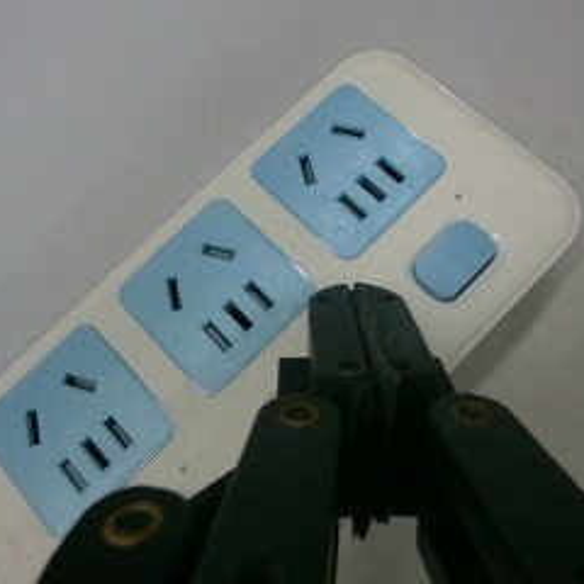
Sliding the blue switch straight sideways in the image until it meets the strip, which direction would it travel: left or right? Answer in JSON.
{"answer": "left"}
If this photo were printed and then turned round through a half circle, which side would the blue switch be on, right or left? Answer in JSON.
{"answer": "left"}
